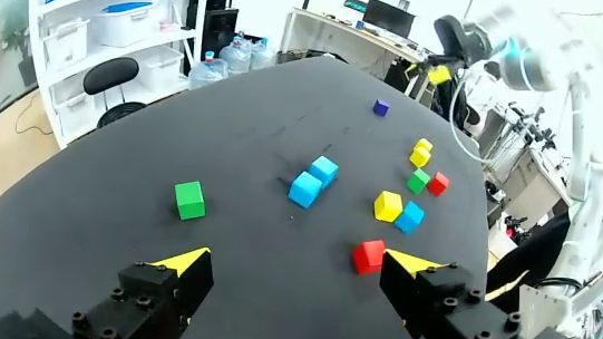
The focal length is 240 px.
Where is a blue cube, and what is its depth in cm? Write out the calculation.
Pixel: (305, 186)
Edges: (296, 202), (313, 176)
Size in the image = sqrt((313 - 296)^2 + (202 - 176)^2) = 31 px
Actual size: about 3.9 cm
Depth = focal length * actual size / size in the image = 240 * 3.9 / 31 = 30.2 cm
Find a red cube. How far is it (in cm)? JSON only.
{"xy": [368, 255], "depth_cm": 24.0}
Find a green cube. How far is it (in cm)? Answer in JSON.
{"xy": [190, 197], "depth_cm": 23.8}
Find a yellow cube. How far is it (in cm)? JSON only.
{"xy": [388, 205], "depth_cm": 30.2}
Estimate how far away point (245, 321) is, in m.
0.185
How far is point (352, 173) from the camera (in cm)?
38.1
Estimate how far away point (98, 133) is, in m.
0.295
